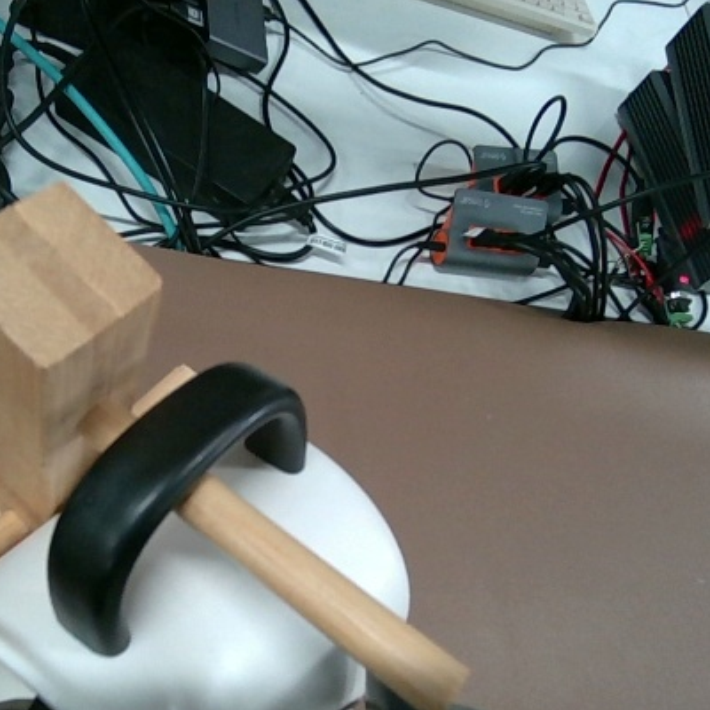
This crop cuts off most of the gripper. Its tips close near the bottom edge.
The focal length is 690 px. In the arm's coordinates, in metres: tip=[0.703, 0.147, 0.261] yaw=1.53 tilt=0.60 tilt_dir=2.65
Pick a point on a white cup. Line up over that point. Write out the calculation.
White cup: at (224, 702)
Going straight down, the gripper lands at: (239, 686)
Error right in the image ≈ -0.011 m
Error up in the image ≈ -0.006 m
Image right, in the arm's axes = (cos(yaw), sin(yaw)) = (cos(1.53), sin(1.53)) = (0.041, 0.999)
Image up, in the arm's axes = (-sin(yaw), cos(yaw)) = (-0.999, 0.041)
Move = error right × image right + error up × image up = -0.011 × (0.041, 0.999) + (-0.006) × (-0.999, 0.041) = (0.006, -0.011) m
New position = tip + move = (0.703, 0.147) + (0.006, -0.011) = (0.709, 0.136) m
Distance to move = √(0.006² + (-0.011)²) = 0.013 m
Already lined up (within 0.02 m)? 0.013 < 0.02, so yes
